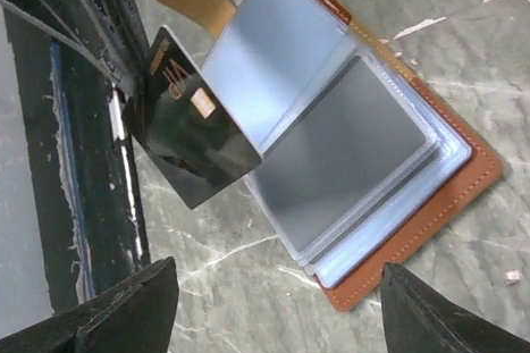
Q: is the plain grey card at <347, 143> down or up from the card holder at <291, 39> in the photo? select one
a: down
b: up
A: a
Q: State whether the card holder at <291, 39> lies to the right or left of the brown cover at <481, 171> as seen in the image.
a: left
b: right
A: a
Q: What horizontal direction, left or right, takes the brown cover at <481, 171> to the dark VIP card at <194, 141> in this picture?
a: right
b: left
A: b
Q: As seen in the frame, should the card holder at <291, 39> be carried up or down to reach the brown cover at <481, 171>?
a: up
b: down
A: b
Q: Which is it in the photo: is the plain grey card at <347, 143> to the left or to the right of the brown cover at <481, 171>?
a: left
b: right
A: a
